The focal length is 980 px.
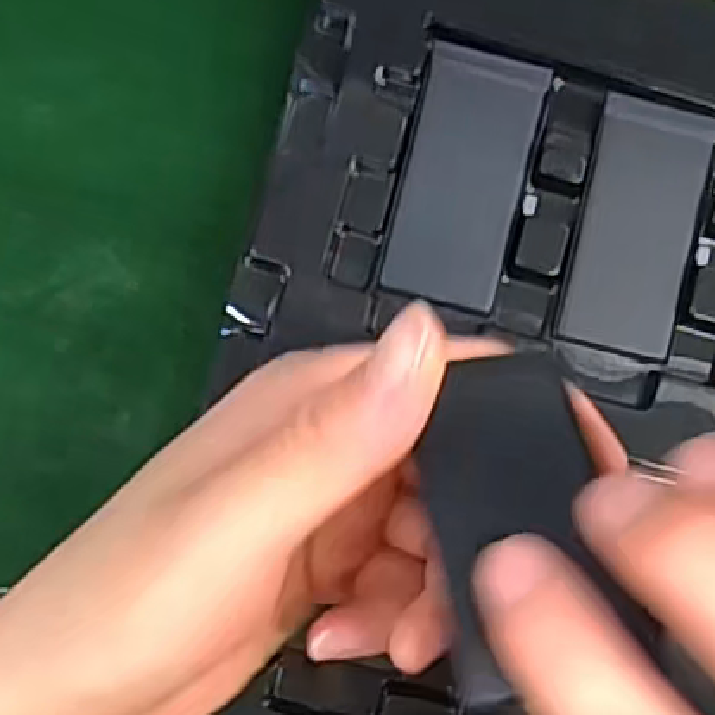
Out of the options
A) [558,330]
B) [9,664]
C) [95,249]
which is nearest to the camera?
[9,664]

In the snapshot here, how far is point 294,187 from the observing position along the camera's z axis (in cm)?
29.5

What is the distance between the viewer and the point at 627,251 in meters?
0.293

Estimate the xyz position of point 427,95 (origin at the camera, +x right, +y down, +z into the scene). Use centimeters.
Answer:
(2.2, -7.8, 29.7)

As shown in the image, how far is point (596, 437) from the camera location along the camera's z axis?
199mm

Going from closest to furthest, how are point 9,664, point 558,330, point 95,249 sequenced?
point 9,664, point 558,330, point 95,249

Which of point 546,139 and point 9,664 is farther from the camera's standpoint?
point 546,139

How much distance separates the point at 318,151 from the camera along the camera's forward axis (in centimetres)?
29.6

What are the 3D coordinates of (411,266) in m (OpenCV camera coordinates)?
(0.017, -0.027, 0.295)

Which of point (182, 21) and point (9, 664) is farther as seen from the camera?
point (182, 21)

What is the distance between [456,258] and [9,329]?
0.501ft

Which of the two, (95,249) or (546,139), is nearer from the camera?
(546,139)

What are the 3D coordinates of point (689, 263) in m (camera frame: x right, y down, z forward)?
(0.103, -0.029, 0.291)

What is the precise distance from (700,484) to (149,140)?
0.255 metres

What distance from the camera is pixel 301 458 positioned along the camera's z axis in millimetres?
180

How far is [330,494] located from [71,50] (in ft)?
0.771

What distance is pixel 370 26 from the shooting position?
0.295 metres

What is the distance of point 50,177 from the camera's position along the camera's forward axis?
1.150 ft

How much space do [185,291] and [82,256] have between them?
0.036 meters

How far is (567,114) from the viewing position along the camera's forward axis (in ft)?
0.973

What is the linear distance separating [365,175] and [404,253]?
0.025 meters

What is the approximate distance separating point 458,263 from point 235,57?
11.7 centimetres

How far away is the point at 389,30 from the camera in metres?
0.295
